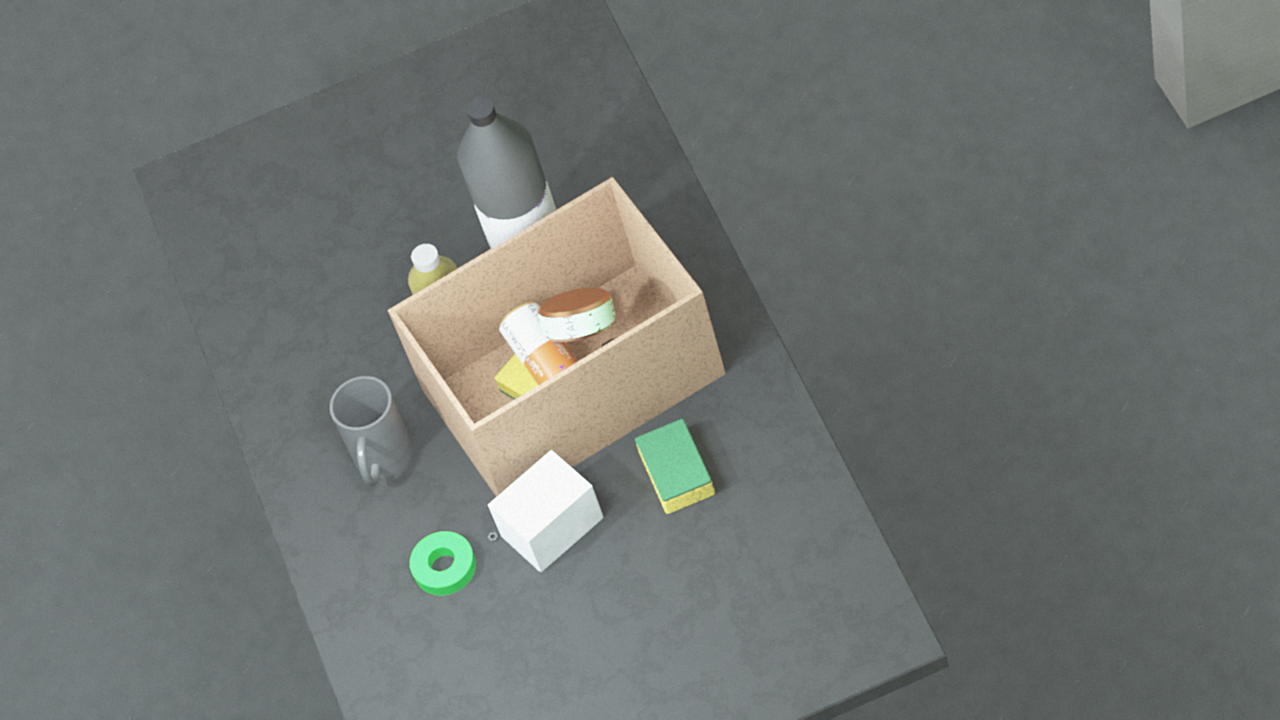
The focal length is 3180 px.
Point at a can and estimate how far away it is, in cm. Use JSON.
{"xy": [576, 314], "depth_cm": 356.6}
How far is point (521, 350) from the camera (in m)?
3.631
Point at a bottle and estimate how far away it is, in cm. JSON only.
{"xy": [502, 173], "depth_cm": 359.1}
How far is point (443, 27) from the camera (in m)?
4.930
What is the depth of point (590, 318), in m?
3.571
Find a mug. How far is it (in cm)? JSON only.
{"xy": [371, 428], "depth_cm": 359.8}
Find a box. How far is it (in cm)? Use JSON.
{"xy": [546, 511], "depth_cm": 353.3}
